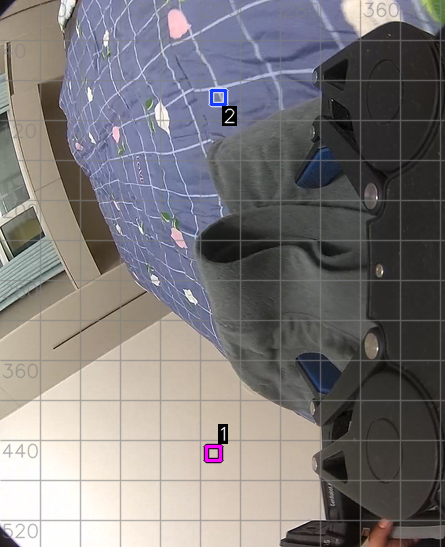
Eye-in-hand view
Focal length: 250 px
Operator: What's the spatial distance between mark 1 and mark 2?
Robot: 1302 millimetres
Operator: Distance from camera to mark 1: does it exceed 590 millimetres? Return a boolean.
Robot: True
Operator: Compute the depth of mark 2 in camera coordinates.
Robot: 215 millimetres
